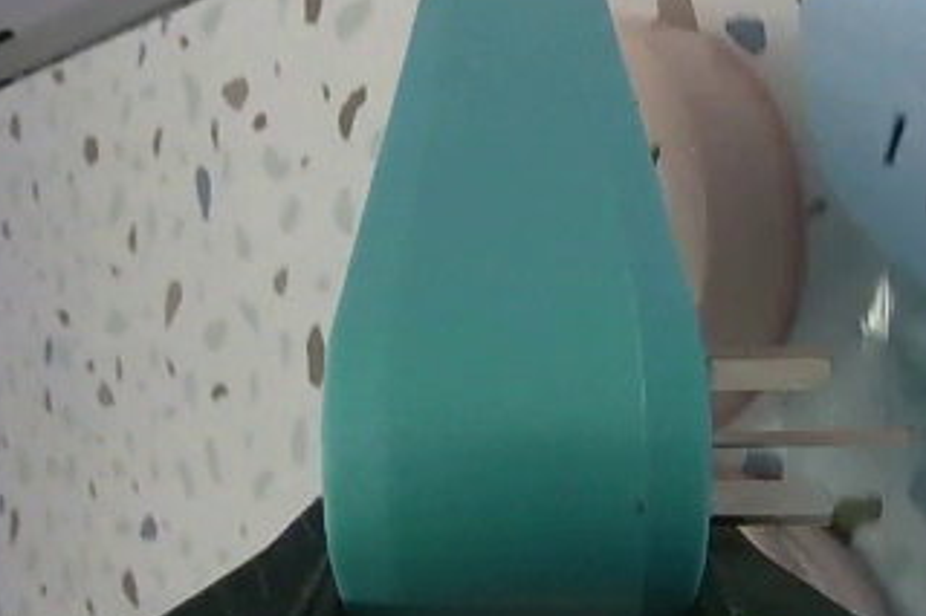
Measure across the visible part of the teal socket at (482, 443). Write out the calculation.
Physical size ≈ 3.1 cm
Edges: (322, 443), (710, 443)
Size in the image = 710 − 322 = 388 px
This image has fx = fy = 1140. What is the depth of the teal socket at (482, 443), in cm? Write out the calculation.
Depth = focal length × physical size / size in the image = 1140 × 3.1 / 388 = 9.1 cm
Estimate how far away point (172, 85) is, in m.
0.455
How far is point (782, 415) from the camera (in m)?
0.235
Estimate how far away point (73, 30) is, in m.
0.553
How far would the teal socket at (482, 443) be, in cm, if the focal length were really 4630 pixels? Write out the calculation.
Depth = focal length × physical size / size in the image = 4630 × 3.1 / 388 = 37.0 cm
